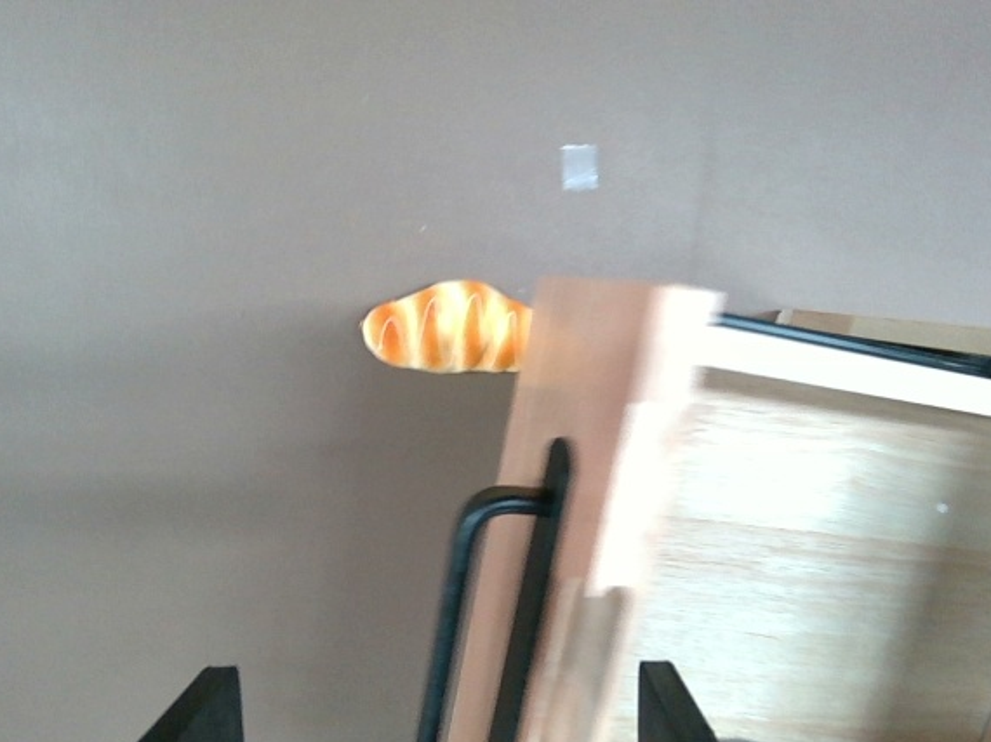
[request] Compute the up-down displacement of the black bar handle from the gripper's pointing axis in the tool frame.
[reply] 1.7 inches down
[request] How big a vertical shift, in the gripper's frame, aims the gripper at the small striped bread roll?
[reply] 2.7 inches up
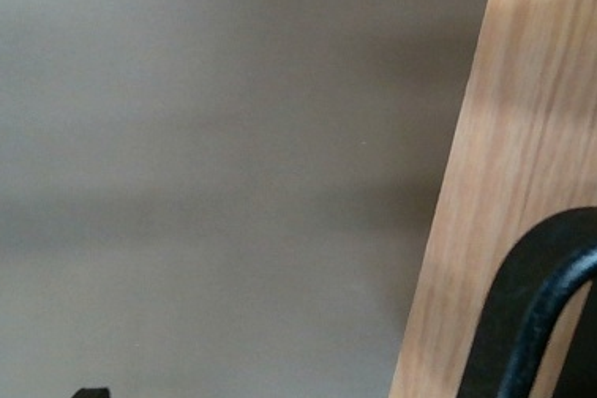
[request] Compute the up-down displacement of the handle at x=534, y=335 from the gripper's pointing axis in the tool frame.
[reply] 1.2 inches up
